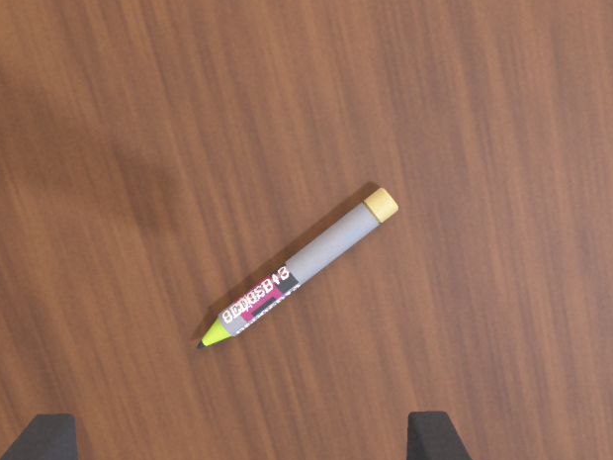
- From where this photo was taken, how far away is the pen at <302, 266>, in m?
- Approx. 0.225 m.
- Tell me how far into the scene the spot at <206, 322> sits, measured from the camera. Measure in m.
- Approx. 0.239 m.
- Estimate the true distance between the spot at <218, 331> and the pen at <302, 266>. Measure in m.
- Approx. 0.041 m.
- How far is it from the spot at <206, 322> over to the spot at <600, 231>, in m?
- Approx. 0.159 m.
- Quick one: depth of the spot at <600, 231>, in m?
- Approx. 0.241 m.
